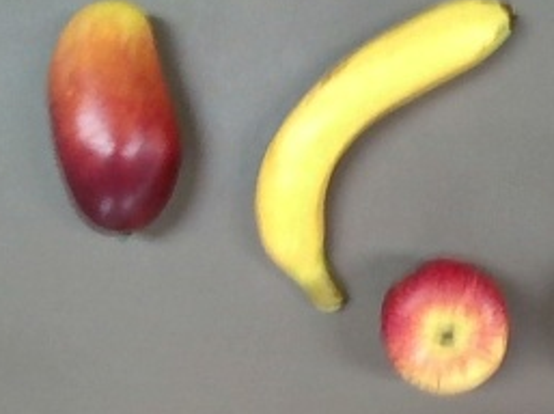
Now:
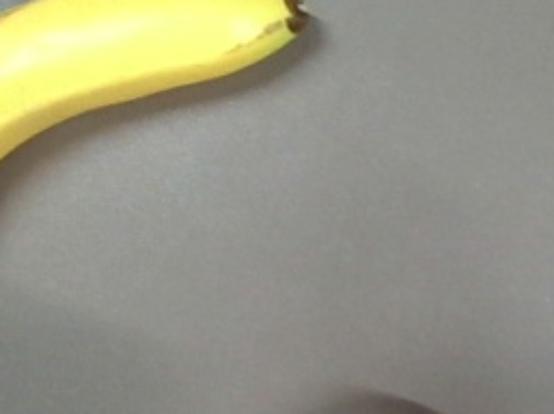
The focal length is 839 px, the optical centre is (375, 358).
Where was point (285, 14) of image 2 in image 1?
[506, 19]
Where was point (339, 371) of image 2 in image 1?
out of view
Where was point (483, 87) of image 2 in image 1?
out of view
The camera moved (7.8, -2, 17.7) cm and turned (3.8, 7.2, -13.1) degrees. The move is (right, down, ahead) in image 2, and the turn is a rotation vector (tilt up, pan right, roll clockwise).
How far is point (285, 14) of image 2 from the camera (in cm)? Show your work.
Match in image 1: (506, 19)
Lens distortion: small
Corrected for the turn = (506, 19) rotated by (-3.8, -7.2, 13.1) degrees = (463, 112)
Shift in x = 463 − 285 = 178 px
Pixels from centre = 463 − 375 = 88 px
Depth = (focal length × move right − pixels from centre × move ahead) / shift = (839 × 7.8 − 88 × 17.7) / 178 = (6544.2 − 1557.6) / 178 = 4986.6 / 178 = 28.0 cm
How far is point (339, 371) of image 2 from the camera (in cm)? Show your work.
Match in image 1: out of view, so can't triangulate
Estimated depth ≈ 31.9 cm
